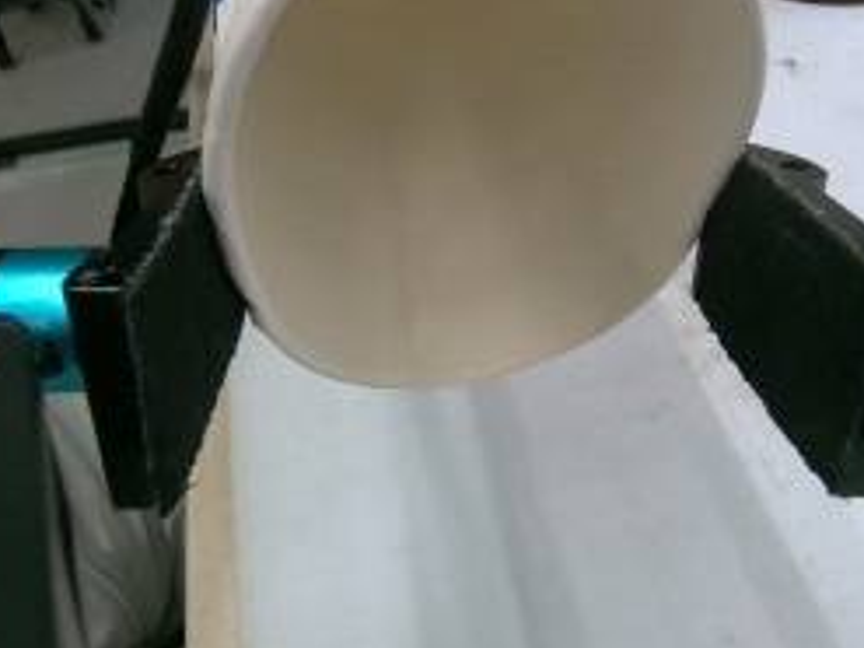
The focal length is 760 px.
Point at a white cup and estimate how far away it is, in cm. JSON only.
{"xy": [466, 246], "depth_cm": 10.7}
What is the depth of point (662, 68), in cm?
9.2
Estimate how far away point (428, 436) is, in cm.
22.0
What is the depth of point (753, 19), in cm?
8.4
